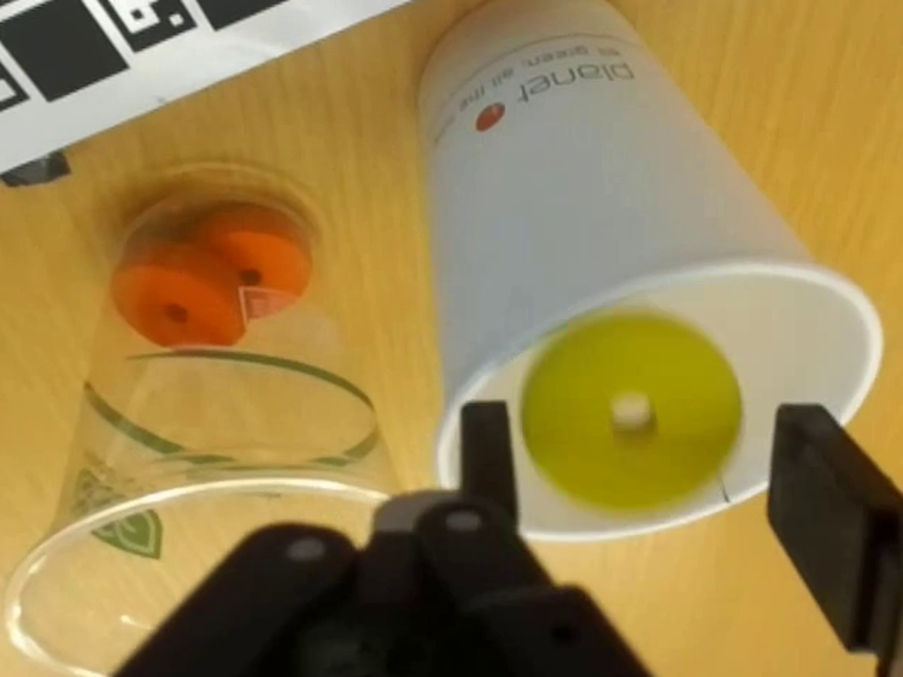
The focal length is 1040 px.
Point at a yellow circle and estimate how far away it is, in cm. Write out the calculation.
Position in the image: (574, 439)
Opposite edges: (530, 371), (732, 452)
Size in pixels = √((732 - 530)² + (452 - 371)²) = 218 px
Actual size ≈ 3.9 cm
Depth = focal length · actual size / size in pixels = 1040 · 3.9 / 218 = 18.6 cm
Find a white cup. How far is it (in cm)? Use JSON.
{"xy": [574, 178], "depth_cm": 19.2}
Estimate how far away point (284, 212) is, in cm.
28.1
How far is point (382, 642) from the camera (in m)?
0.12
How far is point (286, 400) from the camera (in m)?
0.22
